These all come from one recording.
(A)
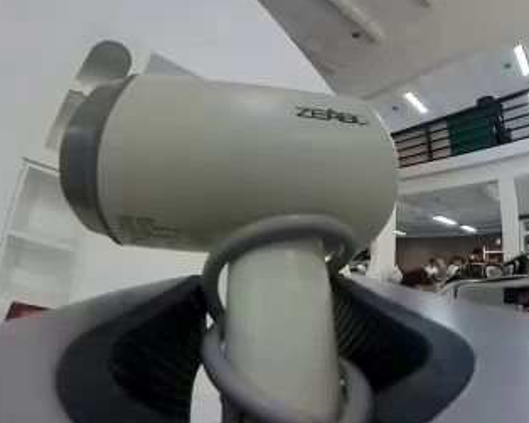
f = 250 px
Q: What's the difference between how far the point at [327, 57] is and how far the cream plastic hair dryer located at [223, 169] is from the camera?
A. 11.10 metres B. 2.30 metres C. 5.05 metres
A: C. 5.05 metres
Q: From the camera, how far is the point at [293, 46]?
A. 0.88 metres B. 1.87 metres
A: B. 1.87 metres
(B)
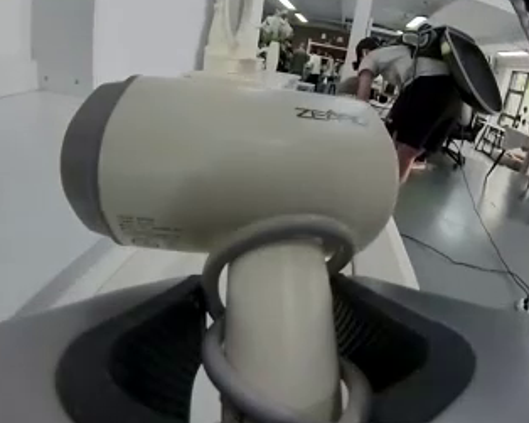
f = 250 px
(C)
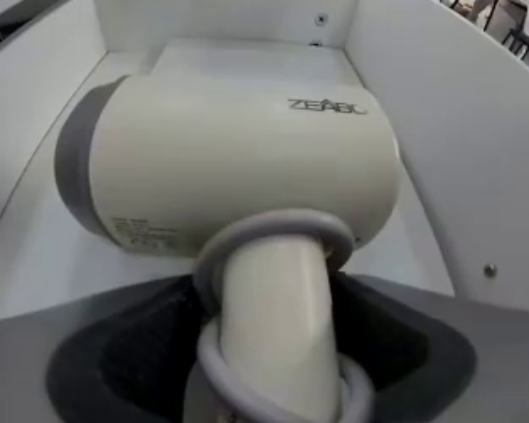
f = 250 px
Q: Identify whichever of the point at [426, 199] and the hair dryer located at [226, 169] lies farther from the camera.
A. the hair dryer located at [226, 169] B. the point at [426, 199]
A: B. the point at [426, 199]
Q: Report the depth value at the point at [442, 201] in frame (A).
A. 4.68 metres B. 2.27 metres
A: A. 4.68 metres
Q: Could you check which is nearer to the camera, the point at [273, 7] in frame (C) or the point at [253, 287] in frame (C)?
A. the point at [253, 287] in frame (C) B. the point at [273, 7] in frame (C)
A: A. the point at [253, 287] in frame (C)
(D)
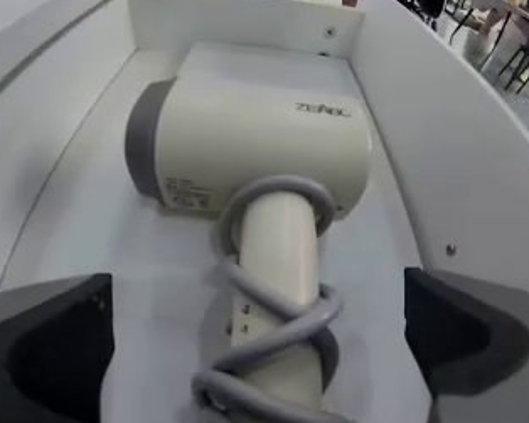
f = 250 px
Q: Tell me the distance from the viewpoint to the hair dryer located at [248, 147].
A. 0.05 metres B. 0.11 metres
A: B. 0.11 metres
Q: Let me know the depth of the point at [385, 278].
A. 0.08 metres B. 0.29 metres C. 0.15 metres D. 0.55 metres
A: C. 0.15 metres
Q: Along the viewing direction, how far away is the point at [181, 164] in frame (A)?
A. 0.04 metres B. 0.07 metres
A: B. 0.07 metres
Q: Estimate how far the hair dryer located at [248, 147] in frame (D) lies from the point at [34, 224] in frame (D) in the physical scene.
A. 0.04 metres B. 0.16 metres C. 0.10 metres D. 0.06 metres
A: B. 0.16 metres
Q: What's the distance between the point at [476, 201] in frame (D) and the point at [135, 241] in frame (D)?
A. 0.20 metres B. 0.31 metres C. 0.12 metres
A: A. 0.20 metres
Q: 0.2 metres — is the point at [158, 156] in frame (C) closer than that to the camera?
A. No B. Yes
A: B. Yes
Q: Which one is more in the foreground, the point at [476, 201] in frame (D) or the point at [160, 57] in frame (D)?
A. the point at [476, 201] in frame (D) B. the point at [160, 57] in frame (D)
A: A. the point at [476, 201] in frame (D)
